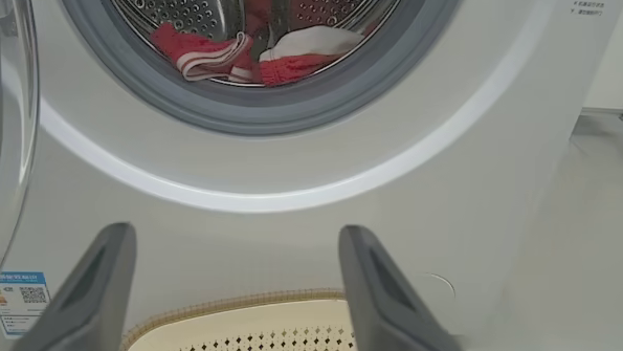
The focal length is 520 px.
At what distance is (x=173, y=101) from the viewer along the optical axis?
1.358 feet

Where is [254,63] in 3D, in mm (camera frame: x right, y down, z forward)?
(-54, -106, 484)

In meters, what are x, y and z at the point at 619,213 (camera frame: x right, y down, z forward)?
(0.511, 0.063, 0.923)

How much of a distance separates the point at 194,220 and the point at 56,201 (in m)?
0.123

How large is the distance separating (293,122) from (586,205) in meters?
0.698

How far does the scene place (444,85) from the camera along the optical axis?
43.6 centimetres

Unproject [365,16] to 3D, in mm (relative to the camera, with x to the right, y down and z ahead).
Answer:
(48, -140, 457)

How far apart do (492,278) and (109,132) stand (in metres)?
0.409

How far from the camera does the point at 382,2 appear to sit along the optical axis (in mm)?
439

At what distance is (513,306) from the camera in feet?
2.333

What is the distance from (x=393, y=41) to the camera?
0.411 meters

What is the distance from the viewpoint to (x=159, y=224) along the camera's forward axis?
1.510 feet

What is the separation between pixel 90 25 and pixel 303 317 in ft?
1.056

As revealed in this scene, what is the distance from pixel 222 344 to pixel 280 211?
0.138m

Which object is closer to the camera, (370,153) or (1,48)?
(1,48)

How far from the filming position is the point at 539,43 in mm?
408

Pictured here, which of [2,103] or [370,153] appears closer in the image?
[2,103]

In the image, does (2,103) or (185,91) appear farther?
(185,91)

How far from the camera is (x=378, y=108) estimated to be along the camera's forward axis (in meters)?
0.443

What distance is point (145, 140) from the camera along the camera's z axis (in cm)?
43.1
